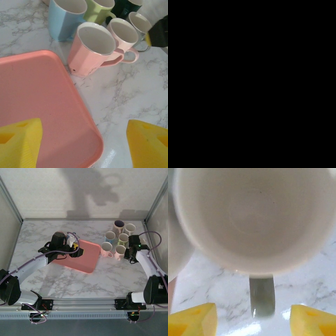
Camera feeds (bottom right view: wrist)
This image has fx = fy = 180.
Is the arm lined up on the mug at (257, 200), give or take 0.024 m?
Nope
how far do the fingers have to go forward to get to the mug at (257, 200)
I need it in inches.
4.4
